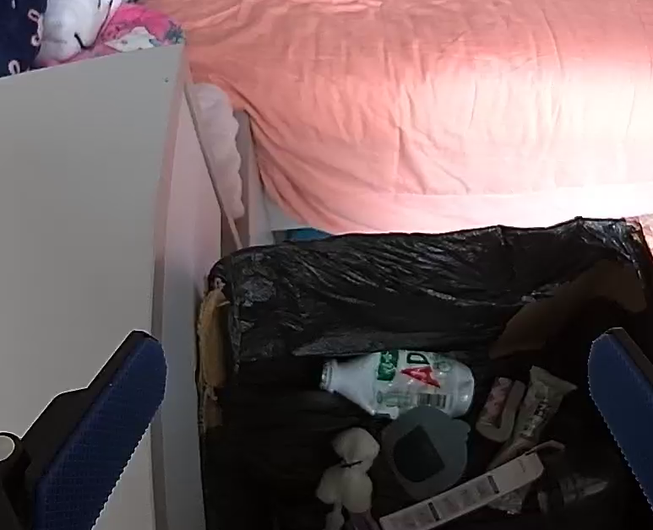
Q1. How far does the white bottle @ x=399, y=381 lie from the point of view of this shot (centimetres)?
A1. 46.8

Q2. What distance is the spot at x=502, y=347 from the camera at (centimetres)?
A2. 50.0

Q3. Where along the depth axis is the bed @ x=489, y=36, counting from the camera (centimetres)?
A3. 76.7

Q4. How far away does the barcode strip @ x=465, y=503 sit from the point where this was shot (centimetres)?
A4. 41.1

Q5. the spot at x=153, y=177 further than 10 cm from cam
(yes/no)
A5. Yes

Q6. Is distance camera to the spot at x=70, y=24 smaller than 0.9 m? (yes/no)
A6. Yes

